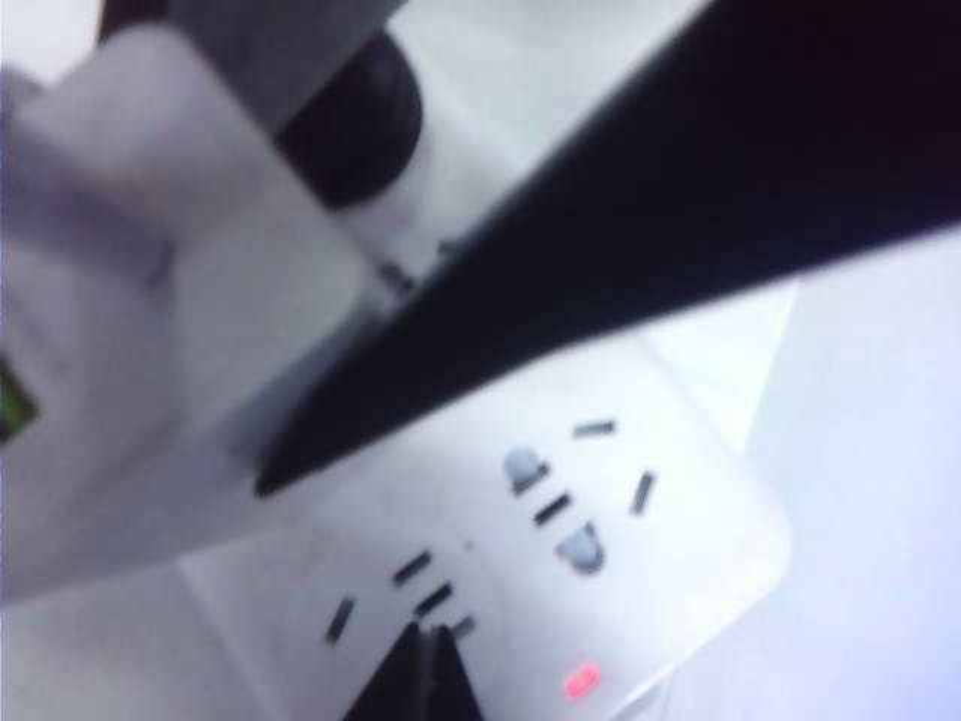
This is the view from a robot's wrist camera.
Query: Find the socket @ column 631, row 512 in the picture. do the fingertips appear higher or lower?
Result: The fingertips are lower in the picture.
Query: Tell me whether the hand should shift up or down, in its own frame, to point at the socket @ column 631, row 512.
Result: For pointing at the socket @ column 631, row 512, the required vertical shift in the end effector's frame is down.
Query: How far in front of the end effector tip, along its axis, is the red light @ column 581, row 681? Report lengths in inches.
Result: Only counting the approach direction, the red light @ column 581, row 681 is forward of the fingertip plane by 1.0 inches.
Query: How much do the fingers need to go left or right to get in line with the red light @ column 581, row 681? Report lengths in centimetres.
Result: With respect to the gripper tips, the lateral displacement of the red light @ column 581, row 681 is 2.7 centimetres right.
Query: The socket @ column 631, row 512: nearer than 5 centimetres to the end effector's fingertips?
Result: No.
